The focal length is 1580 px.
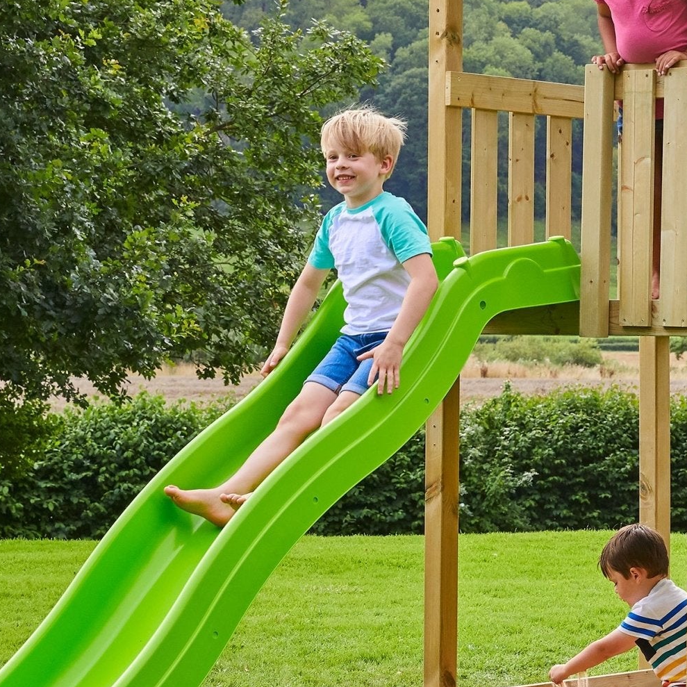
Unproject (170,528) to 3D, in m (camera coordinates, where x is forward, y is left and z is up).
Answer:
(5.81, 0.63, -0.67)

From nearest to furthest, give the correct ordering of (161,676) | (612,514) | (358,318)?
(161,676), (358,318), (612,514)

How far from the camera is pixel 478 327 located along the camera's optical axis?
19.2 feet

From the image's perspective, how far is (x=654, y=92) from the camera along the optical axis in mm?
5907

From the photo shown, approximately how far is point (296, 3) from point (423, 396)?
106ft

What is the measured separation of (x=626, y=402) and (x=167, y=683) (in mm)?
14107

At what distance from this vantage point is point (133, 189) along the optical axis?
15865mm

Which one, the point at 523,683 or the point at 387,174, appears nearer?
the point at 387,174

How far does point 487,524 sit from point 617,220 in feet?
37.9

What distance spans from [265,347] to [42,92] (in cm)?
511

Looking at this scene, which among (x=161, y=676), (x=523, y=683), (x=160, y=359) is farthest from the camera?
(x=160, y=359)

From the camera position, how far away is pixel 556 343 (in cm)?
4194

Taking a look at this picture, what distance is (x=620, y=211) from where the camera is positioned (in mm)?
6074

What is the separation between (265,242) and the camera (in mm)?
17264

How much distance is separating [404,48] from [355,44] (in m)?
14.2

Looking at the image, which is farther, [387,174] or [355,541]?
[355,541]

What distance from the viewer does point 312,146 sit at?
18.8m

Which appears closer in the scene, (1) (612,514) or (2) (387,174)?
(2) (387,174)

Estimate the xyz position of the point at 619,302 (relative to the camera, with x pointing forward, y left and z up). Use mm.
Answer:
(6152, -1082, 161)

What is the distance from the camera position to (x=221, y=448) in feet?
19.8

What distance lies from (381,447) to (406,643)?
3804 mm

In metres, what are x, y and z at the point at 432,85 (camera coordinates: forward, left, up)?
(6.87, -0.39, 1.13)

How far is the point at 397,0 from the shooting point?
36745 mm
